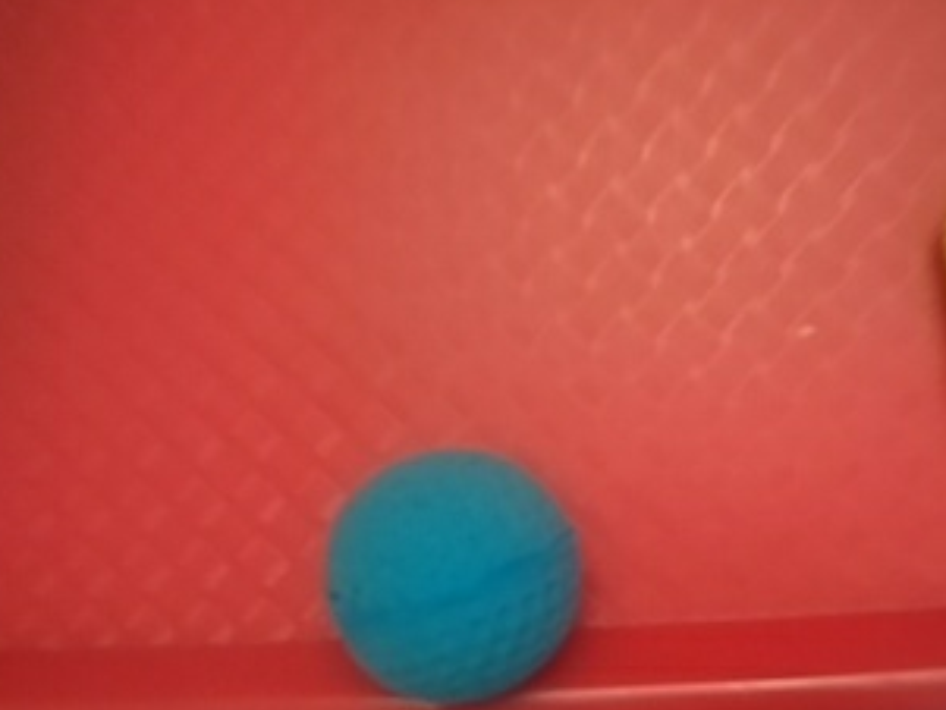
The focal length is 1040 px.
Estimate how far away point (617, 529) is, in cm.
18.6
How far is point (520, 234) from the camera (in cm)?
19.2
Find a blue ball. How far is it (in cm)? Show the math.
Pixel: (451, 551)
Edges: (454, 453), (454, 702)
Span in the image = 702 - 453 = 249 px
True span ≈ 3.7 cm
Distance = focal length * true span / span in the image = 1040 * 3.7 / 249 = 15.5 cm
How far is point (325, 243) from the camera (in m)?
0.19
